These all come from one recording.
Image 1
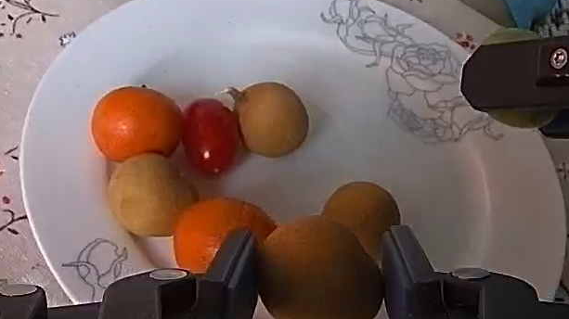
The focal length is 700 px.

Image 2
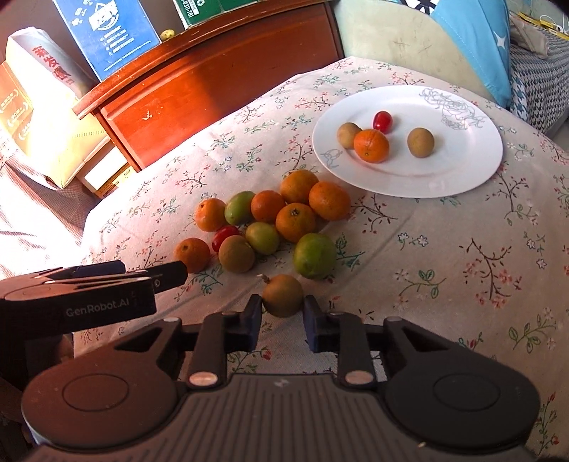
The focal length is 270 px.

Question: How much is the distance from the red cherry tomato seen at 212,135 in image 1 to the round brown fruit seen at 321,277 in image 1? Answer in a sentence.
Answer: The 3D distance between the red cherry tomato seen at 212,135 in image 1 and the round brown fruit seen at 321,277 in image 1 comes to 112 millimeters.

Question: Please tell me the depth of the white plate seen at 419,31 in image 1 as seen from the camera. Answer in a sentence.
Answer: The camera sees the white plate seen at 419,31 in image 1 at a depth of 319 millimeters.

